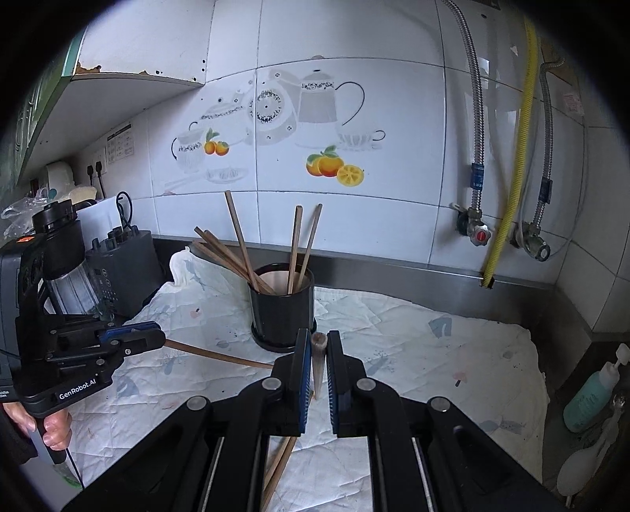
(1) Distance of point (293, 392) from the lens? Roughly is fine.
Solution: 7 centimeters, roughly.
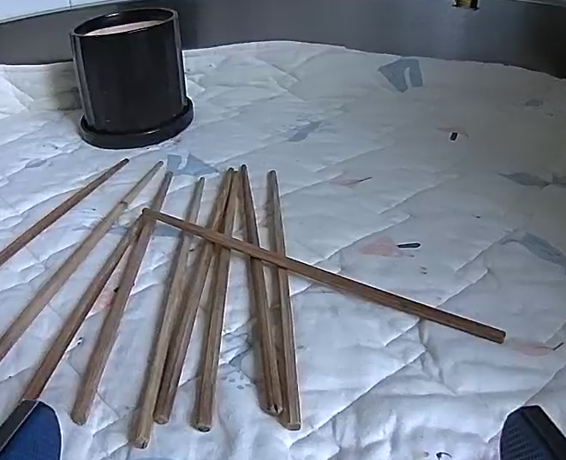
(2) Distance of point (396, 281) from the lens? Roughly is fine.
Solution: 30 centimeters, roughly.
